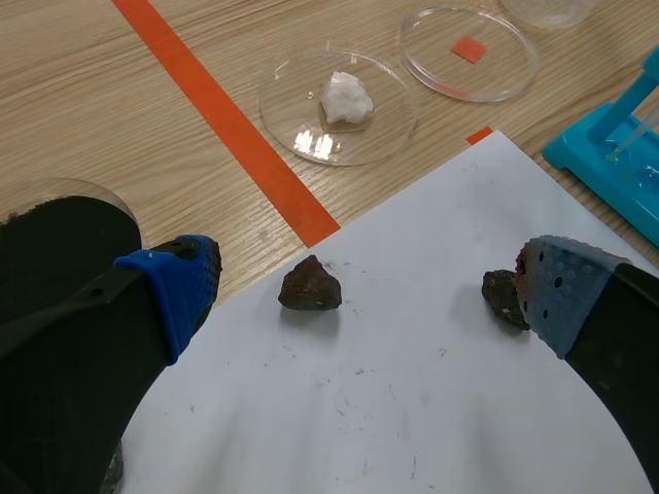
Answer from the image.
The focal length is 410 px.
the dark rock at pixel (310, 288), width Probably around 0.021 m.
Please tell me the depth of the white paper sheet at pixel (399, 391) as seen from the camera. I'd estimate 0.164 m.
How far away from the viewer does the dark rock at pixel (310, 288) sit? Close to 0.163 m.
